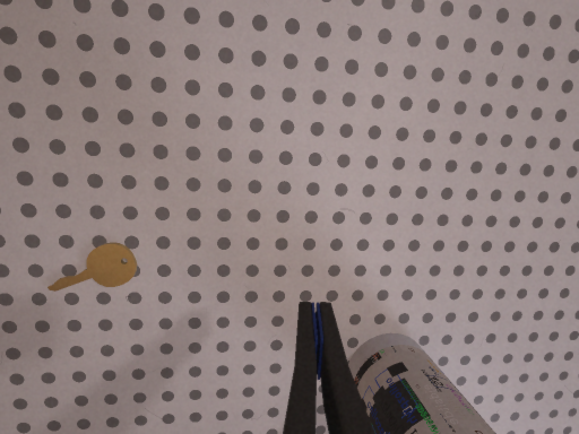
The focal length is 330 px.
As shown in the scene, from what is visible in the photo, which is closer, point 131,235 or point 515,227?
point 131,235

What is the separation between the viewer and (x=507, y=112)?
22.0 centimetres

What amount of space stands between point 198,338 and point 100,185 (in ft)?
0.388

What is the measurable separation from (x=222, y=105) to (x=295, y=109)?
4.4 centimetres

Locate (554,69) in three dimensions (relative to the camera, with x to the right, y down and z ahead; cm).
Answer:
(17.7, -9.8, 21.8)

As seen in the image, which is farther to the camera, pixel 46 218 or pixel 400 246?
pixel 400 246

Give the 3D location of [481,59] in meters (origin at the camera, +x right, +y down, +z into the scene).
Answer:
(0.123, -0.101, 0.210)

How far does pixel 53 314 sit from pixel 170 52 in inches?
7.01

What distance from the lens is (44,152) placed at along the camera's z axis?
188mm

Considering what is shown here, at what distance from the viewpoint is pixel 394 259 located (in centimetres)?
23.3

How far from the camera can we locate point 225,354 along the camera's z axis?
0.232 meters

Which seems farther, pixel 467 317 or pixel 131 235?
pixel 467 317

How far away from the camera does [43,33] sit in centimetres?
17.6

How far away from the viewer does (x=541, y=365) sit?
27.2 centimetres

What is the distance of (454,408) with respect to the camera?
0.176m

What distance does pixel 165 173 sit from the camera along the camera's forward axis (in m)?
0.200

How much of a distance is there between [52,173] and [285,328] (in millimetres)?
176

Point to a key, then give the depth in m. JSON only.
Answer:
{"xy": [103, 267], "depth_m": 0.204}
